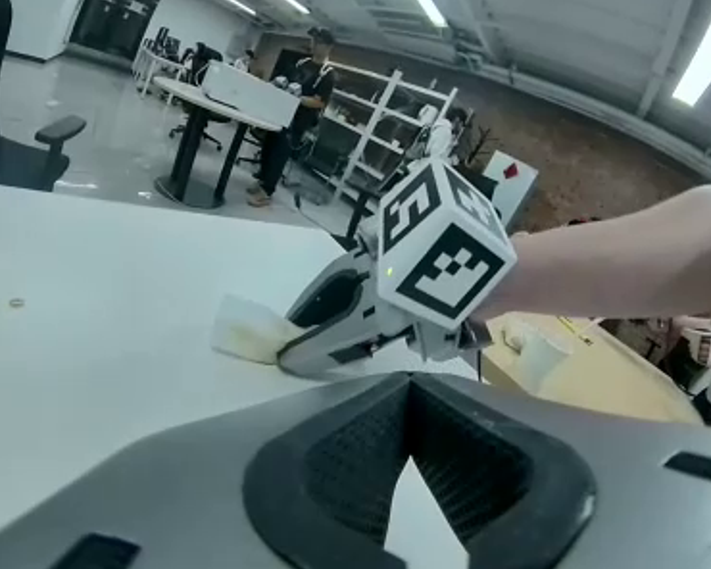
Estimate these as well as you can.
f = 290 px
the tissue at [243, 327] observed depth ... 0.24 m
the surface at [431, 50]/the surface at [231, 198] farther from lens ... the surface at [431, 50]
more remote of the surface at [193, 39] and the surface at [258, 122] ... the surface at [193, 39]
the surface at [633, 14] camera depth ... 0.96 m
the surface at [223, 12] z distance from camera ... 4.05 m
sensor-to-surface at [658, 141] distance ... 1.81 m
range the tissue at [243, 327] to the surface at [231, 198] ... 2.46 m
